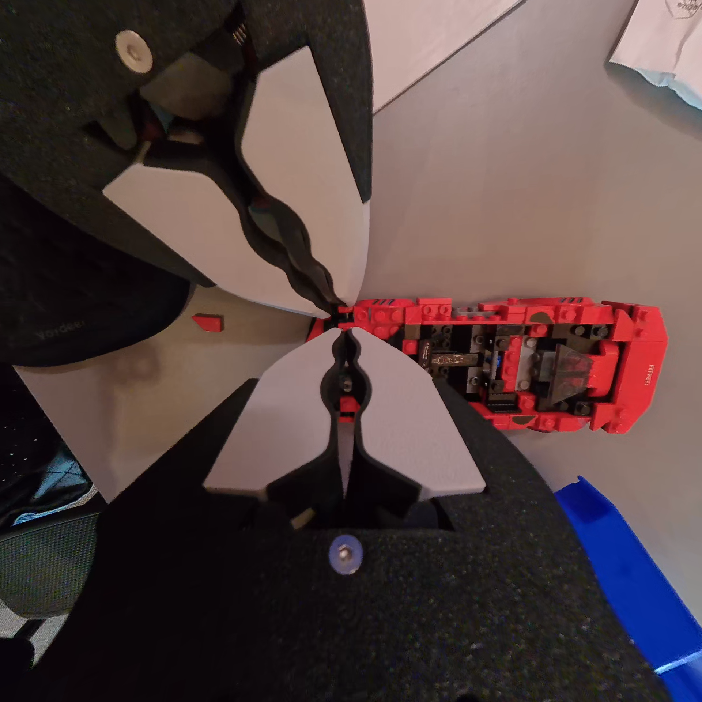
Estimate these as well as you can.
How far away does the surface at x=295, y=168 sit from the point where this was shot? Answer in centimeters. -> 8.4 cm
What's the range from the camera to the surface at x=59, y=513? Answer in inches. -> 9.9 in
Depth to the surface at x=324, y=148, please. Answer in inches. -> 3.2 in
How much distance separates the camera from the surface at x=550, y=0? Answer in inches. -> 5.0 in
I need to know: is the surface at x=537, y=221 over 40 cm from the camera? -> no
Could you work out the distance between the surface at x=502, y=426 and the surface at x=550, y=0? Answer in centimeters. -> 19.4 cm
